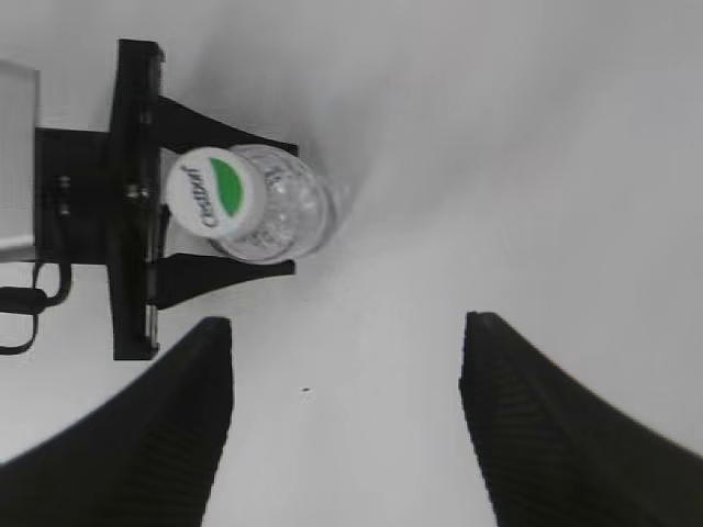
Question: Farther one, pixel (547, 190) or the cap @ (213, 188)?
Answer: Pixel (547, 190) is the farther one.

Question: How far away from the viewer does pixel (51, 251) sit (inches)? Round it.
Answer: Roughly 10 inches from the viewpoint.

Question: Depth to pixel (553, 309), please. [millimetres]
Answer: Around 346 millimetres.

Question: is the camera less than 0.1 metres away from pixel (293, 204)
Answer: No

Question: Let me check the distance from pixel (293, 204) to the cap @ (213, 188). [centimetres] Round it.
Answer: Estimated: 6 centimetres.

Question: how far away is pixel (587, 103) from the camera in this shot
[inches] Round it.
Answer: 13 inches or so.

